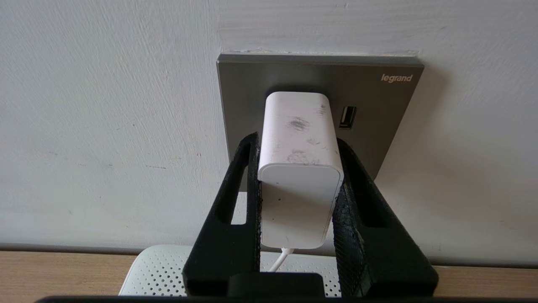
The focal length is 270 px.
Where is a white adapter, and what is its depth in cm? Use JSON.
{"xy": [299, 139], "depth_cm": 10.2}
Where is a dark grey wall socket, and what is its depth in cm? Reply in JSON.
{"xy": [378, 109], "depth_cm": 12.5}
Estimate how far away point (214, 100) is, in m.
0.135
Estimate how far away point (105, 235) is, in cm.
23.6
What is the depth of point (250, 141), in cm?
12.3
